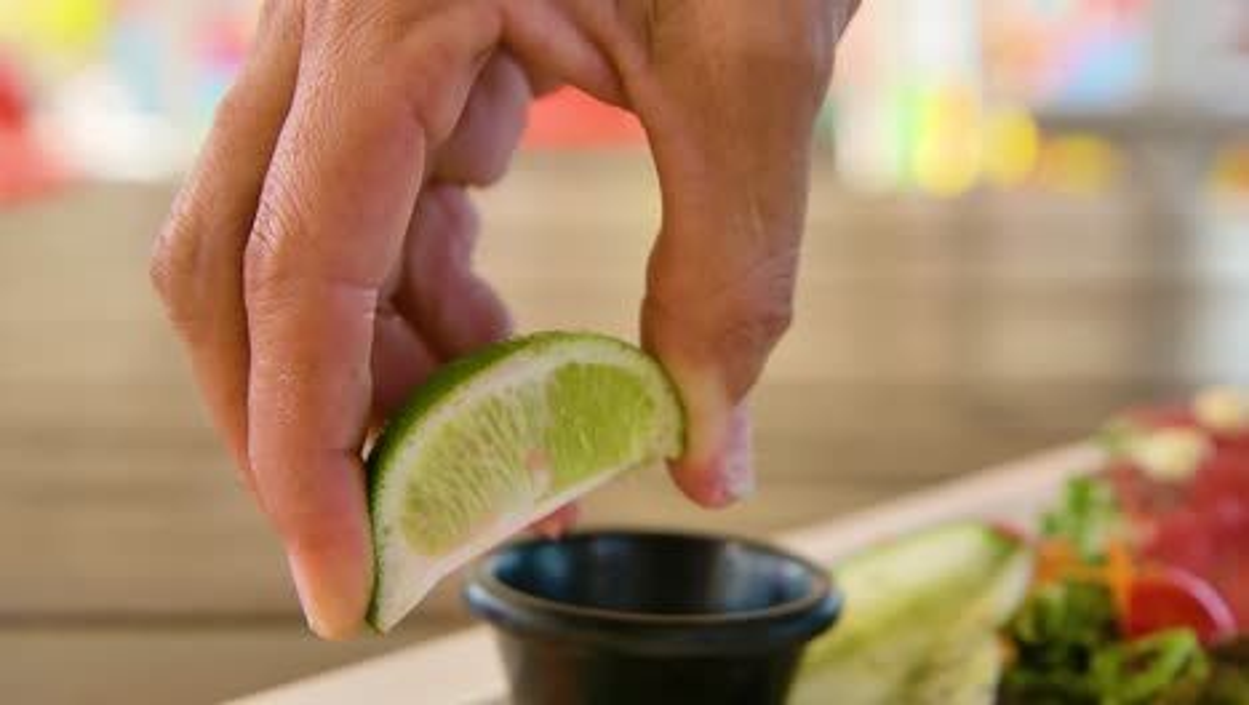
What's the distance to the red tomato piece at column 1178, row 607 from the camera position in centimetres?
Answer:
I'd estimate 49.9 cm.
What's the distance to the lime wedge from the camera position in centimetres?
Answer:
I'd estimate 40.5 cm.
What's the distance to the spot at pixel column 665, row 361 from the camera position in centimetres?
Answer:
I'd estimate 40.7 cm.
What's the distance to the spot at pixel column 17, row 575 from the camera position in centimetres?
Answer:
I'd estimate 57.0 cm.
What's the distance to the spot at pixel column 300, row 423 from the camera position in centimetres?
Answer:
I'd estimate 37.1 cm.
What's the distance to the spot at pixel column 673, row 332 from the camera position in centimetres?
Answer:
I'd estimate 40.1 cm.
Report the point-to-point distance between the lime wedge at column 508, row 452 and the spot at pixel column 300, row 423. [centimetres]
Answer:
Roughly 4.3 cm in a straight line.
